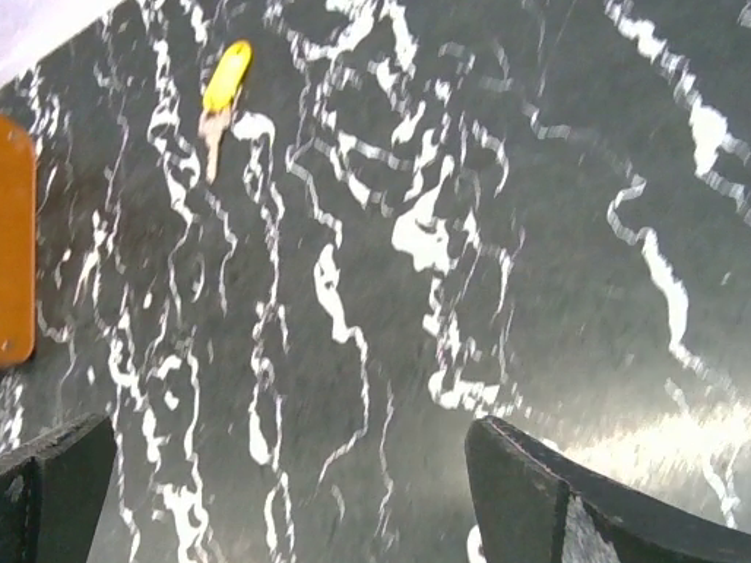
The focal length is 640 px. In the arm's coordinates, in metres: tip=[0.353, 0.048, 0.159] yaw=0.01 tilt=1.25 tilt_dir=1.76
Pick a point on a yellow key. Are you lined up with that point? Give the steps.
Yellow key: pixel (224, 73)
Spot straight below the gripper: (462, 490)
Gap right in the picture ≈ -0.127 m
Gap up in the picture ≈ 0.267 m
Picture right, in the arm's axes = (cos(yaw), sin(yaw)) = (cos(0.01), sin(0.01)) = (1.000, 0.010)
Picture up, in the arm's axes = (-sin(yaw), cos(yaw)) = (-0.010, 1.000)
Move = gap right · picture right + gap up · picture up = -0.127 · (1.000, 0.010) + 0.267 · (-0.010, 1.000) = (-0.130, 0.266) m
Goal = tip + move = (0.353, 0.048) + (-0.130, 0.266) = (0.223, 0.314) m
Distance to move = √((-0.130)² + 0.266²) = 0.296 m
Lined up (within 0.02 m)? 0.296 ≥ 0.02, so no
